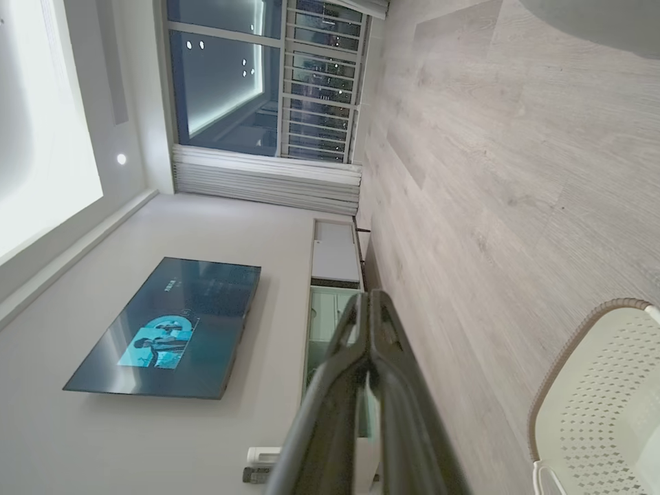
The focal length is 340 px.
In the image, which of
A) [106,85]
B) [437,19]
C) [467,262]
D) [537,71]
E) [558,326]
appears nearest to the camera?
[558,326]

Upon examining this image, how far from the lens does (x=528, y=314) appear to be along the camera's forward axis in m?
0.763

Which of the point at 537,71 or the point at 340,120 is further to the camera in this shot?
the point at 340,120

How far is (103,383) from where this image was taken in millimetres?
1774

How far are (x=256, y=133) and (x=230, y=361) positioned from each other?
125.44 inches

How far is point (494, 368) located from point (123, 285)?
2.557m

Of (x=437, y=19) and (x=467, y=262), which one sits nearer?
(x=467, y=262)

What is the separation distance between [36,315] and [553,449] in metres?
2.793

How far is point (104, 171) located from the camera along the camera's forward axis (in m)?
3.523

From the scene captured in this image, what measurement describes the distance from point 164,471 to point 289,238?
2.172 metres

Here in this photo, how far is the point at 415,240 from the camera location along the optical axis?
1.705 metres

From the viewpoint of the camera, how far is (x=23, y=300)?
233.6 centimetres

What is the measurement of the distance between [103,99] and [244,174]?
1.474 meters

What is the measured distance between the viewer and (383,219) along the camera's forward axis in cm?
253.7

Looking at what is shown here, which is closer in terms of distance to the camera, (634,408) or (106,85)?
(634,408)

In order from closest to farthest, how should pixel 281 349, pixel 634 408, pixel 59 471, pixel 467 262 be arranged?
1. pixel 634 408
2. pixel 467 262
3. pixel 59 471
4. pixel 281 349

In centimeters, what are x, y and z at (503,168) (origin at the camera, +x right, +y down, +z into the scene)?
(49.8, -22.7, 93.4)

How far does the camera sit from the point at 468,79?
1224mm

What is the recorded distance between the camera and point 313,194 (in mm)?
3961

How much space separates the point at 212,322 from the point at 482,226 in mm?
1747

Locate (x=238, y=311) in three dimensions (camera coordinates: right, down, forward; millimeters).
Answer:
(-582, 415, 2295)

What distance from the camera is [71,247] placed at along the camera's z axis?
9.883 ft

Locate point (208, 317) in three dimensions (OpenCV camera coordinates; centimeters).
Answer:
(-74.6, 44.1, 222.0)
